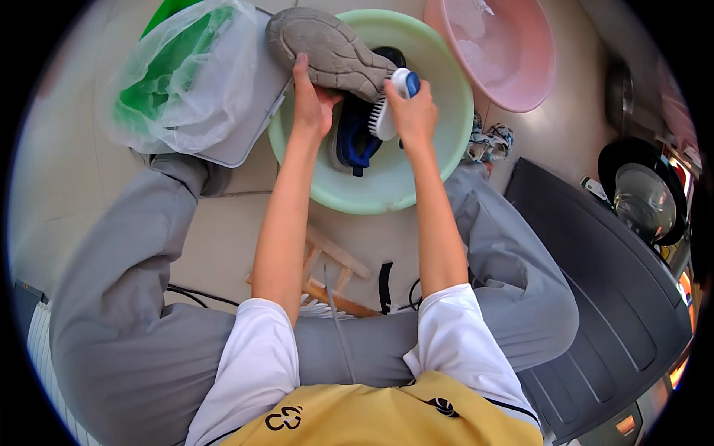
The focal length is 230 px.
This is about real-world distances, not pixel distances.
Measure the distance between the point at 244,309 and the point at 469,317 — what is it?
0.839 ft

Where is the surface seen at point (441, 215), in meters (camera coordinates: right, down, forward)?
(0.107, -0.021, 0.285)

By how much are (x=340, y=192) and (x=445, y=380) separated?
0.333 m

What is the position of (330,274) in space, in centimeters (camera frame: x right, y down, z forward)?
(-7.4, 11.2, 58.2)

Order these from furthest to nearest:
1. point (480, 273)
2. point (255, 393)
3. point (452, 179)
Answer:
point (452, 179) > point (480, 273) > point (255, 393)

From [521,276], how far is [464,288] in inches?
4.50

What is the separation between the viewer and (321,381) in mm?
249

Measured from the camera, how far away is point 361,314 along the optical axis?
0.430 meters

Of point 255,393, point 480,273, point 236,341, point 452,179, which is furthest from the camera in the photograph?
point 452,179

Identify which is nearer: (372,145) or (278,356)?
(278,356)

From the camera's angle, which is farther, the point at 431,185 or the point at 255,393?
the point at 431,185

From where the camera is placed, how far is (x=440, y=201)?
28.7cm

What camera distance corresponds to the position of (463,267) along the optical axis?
0.290 metres

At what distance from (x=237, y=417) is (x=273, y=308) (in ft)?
0.437

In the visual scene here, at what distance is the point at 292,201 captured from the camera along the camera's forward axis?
0.894ft

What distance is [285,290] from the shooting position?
264mm

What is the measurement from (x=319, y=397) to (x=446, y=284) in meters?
0.209

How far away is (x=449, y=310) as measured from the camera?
242 millimetres

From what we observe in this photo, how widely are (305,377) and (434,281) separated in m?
0.217

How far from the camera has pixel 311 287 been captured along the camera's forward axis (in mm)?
351

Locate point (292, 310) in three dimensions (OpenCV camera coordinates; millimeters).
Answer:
(-86, 101, 271)

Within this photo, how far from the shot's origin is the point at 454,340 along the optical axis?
217 millimetres

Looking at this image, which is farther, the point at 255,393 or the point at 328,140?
the point at 328,140
